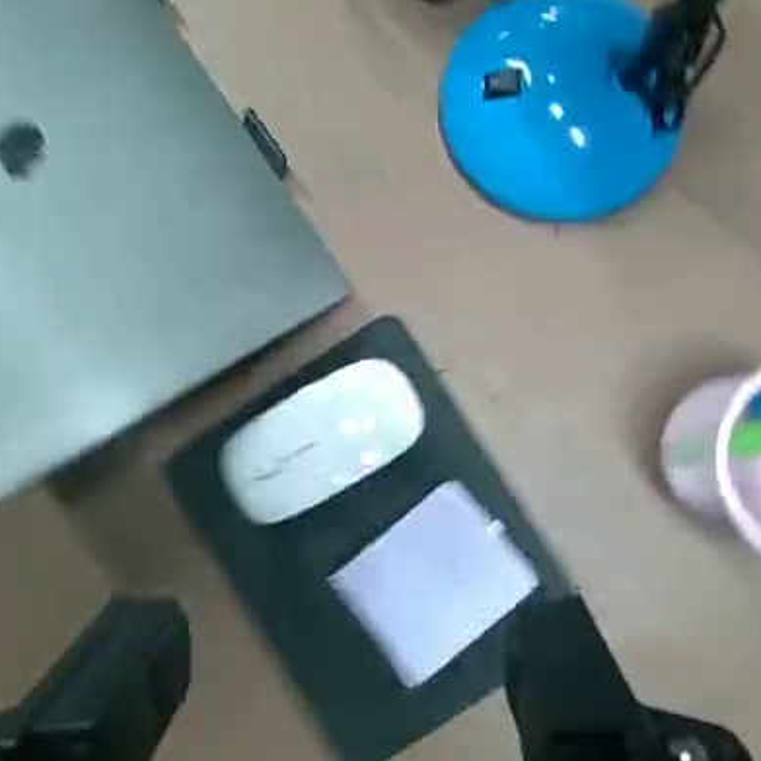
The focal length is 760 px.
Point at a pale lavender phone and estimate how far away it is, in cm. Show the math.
Pixel: (434, 577)
Opposite edges: (370, 635), (502, 526)
Span in the image = √((502 - 370)² + (635 - 526)²) = 171 px
Physical span ≈ 9.1 cm
Depth = focal length · physical span / span in the image = 760 · 9.1 / 171 = 40.4 cm
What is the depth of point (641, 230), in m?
0.421
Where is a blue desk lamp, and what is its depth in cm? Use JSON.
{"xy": [557, 98], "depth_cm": 41.7}
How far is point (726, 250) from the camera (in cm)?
41.8
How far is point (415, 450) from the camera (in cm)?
41.4
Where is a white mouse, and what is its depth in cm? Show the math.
Pixel: (320, 434)
Opposite edges: (230, 494), (412, 385)
Span in the image = √((412 - 230)² + (494 - 385)²) = 212 px
Physical span ≈ 11.2 cm
Depth = focal length · physical span / span in the image = 760 · 11.2 / 212 = 40.2 cm
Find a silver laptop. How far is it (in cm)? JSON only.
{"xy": [22, 197], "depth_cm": 37.2}
